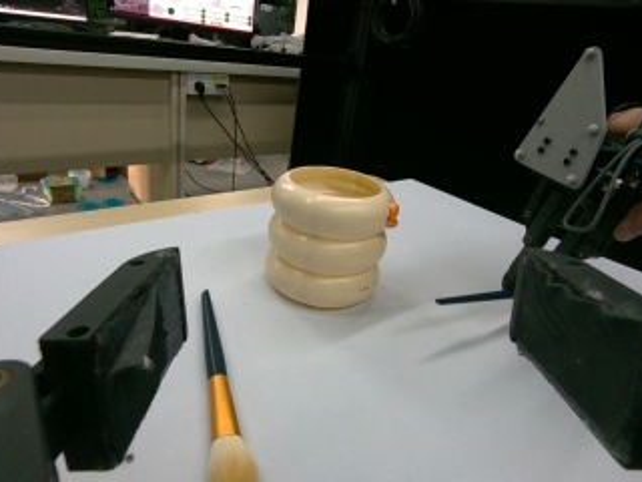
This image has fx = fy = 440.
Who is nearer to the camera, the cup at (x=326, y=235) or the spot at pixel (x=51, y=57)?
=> cup at (x=326, y=235)
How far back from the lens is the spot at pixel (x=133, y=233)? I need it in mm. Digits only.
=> 447
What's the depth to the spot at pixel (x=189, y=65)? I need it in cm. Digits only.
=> 151.6
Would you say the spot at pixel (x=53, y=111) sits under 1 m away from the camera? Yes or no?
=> no
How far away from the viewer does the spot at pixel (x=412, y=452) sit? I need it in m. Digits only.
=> 0.252
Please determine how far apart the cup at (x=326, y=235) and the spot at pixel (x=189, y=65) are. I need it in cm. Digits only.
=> 140.9
